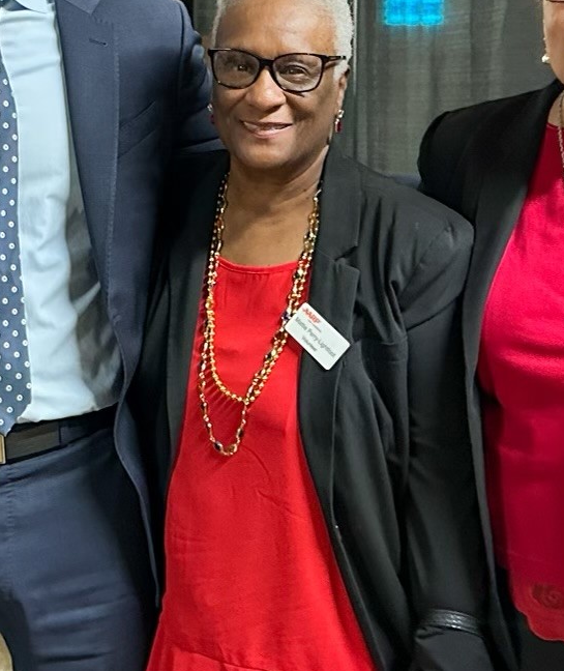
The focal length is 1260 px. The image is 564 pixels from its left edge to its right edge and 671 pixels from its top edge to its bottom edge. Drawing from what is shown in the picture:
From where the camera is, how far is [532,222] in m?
1.63

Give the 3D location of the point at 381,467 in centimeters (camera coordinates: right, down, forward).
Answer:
(12, 16, 162)

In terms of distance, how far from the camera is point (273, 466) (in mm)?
1616

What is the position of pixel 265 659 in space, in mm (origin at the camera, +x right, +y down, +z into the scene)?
(-24, 410, 1655)

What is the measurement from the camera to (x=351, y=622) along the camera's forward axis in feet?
5.42

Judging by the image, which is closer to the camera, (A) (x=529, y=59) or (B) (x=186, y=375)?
(B) (x=186, y=375)

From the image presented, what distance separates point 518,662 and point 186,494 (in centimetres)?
46

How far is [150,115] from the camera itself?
183 centimetres

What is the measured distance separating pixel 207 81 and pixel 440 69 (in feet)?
2.94

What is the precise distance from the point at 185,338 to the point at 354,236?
0.85ft

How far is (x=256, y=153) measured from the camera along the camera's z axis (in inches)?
63.6

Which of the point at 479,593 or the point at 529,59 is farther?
the point at 529,59

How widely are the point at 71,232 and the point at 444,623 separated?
28.4 inches

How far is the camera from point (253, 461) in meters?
1.62

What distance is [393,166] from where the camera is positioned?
115 inches

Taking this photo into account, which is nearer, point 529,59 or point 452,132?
point 452,132

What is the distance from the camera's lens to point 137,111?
1.82 meters

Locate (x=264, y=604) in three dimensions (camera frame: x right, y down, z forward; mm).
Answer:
(-25, 341, 1651)

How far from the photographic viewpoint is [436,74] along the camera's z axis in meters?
2.74

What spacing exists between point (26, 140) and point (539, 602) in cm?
91

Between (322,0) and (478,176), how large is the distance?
1.03 ft
